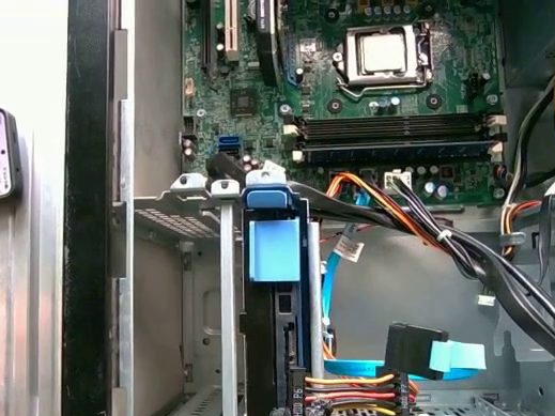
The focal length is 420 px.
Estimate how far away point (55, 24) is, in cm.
36.8
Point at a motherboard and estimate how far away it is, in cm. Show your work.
Pixel: (381, 88)
Opposite edges: (184, 102), (502, 102)
Size in the image = 502 - 184 = 318 px
Physical size ≈ 24.6 cm
Distance = focal length × physical size / size in the image = 420 × 24.6 / 318 = 32.5 cm
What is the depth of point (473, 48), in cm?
32.4
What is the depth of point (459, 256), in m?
0.255
